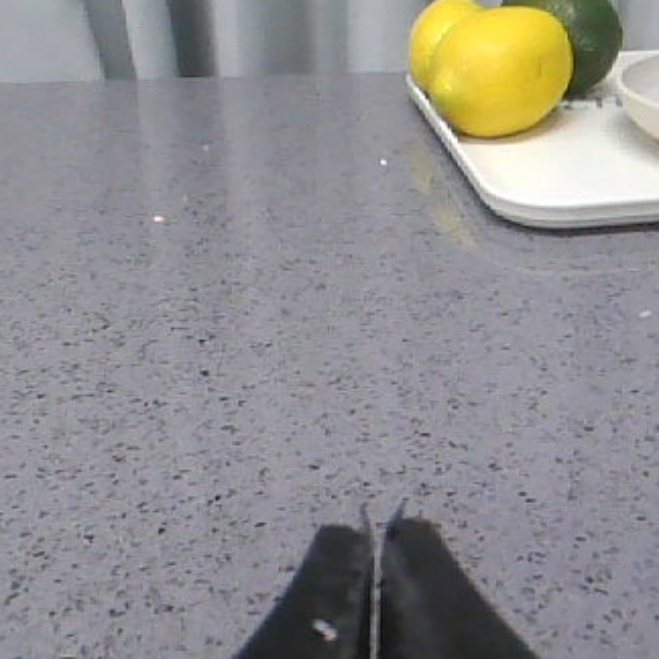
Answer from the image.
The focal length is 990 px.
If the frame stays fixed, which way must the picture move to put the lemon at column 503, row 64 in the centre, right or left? left
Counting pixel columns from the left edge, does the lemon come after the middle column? yes
